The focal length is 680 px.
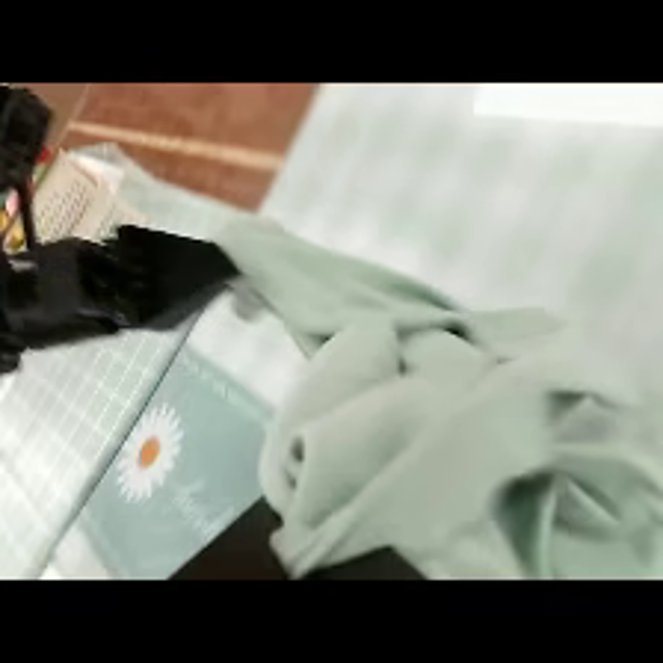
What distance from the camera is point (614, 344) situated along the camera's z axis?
46.9 cm

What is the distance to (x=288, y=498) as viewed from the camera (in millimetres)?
177

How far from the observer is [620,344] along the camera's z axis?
46.6cm

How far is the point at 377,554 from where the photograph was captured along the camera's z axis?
0.464 feet

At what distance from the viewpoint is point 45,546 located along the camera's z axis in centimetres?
86.9

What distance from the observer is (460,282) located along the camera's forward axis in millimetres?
576

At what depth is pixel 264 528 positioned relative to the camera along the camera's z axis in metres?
0.156

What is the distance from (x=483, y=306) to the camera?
1.805 feet

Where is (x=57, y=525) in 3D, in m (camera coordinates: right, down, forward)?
(-0.295, 0.201, 0.870)

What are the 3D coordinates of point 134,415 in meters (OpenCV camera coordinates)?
(-0.193, 0.060, 0.853)

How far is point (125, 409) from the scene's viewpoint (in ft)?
2.845
